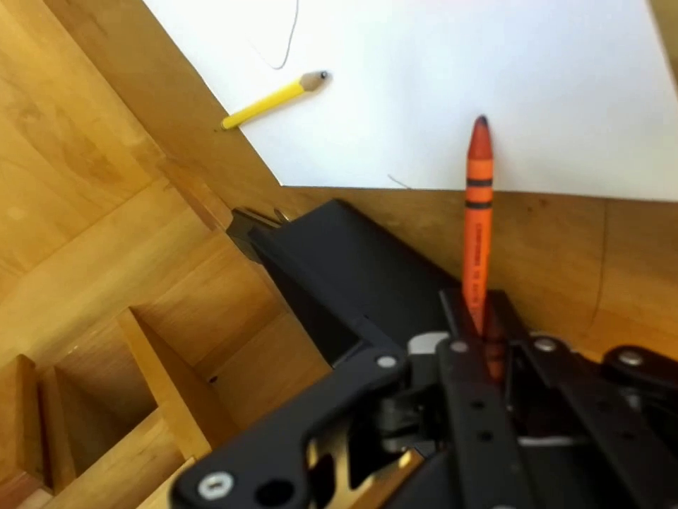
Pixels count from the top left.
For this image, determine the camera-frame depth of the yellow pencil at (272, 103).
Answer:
It's roughly 9.8 inches from the lens.
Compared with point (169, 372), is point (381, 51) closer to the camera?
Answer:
yes
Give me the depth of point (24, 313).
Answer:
Maybe 24.8 inches.
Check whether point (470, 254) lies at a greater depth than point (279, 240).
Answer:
no
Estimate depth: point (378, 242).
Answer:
Depth: 9.7 inches.
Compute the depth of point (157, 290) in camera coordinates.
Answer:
About 23.3 inches.
